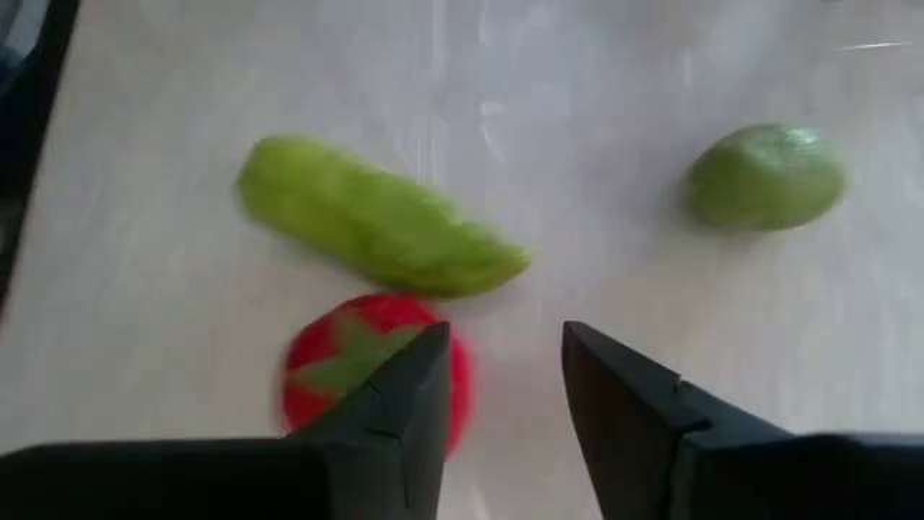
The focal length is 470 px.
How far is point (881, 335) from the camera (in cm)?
19.5
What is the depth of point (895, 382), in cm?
19.0
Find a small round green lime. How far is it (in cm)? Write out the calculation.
Position in the image: (768, 178)
Opposite edges: (689, 176), (845, 176)
Size in pixels = 845 − 689 = 156 px
Real size ≈ 5.9 cm
Distance from the camera = focal length × real size / size in pixels = 470 × 5.9 / 156 = 17.8 cm
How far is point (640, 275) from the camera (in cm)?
21.1
